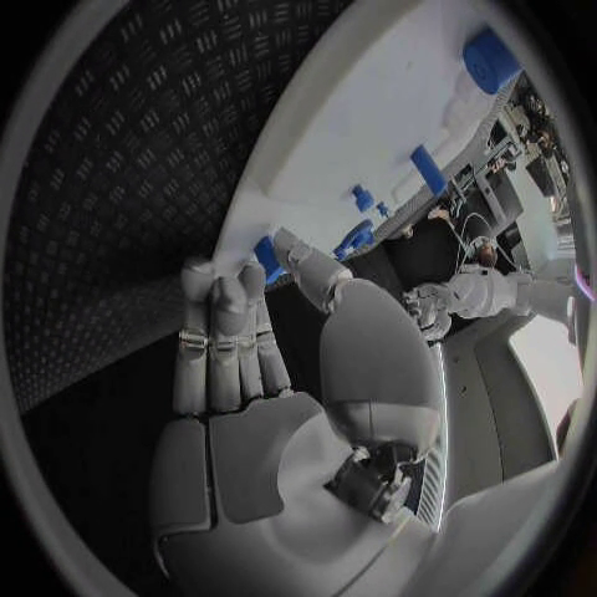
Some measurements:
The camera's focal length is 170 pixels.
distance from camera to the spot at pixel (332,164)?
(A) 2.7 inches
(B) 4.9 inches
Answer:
A
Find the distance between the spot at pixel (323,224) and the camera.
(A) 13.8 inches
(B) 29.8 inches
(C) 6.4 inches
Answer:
C
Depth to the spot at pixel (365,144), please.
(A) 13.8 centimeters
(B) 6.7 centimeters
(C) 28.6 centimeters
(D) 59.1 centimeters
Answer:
B
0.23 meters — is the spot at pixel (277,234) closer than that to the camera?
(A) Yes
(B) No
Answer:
A
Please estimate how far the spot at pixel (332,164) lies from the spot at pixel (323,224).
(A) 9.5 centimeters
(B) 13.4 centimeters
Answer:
A
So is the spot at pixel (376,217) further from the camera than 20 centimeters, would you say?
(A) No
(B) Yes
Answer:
B
